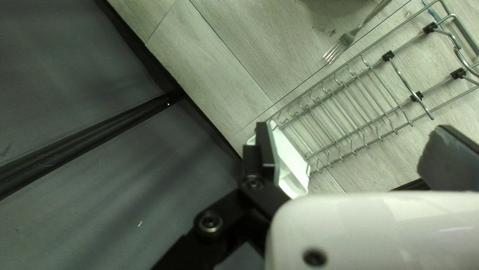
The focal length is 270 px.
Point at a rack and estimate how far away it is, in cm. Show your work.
Pixel: (351, 110)
Edge pixels: (354, 56), (404, 127)
Size in pixels = sqrt((404 - 354)^2 + (127 - 56)^2) = 87 px
Physical size: about 16.5 cm
Distance = focal length * physical size / size in pixels = 270 * 16.5 / 87 = 51.2 cm
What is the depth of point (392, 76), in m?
0.488
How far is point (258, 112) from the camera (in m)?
0.614
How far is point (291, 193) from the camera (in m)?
0.554
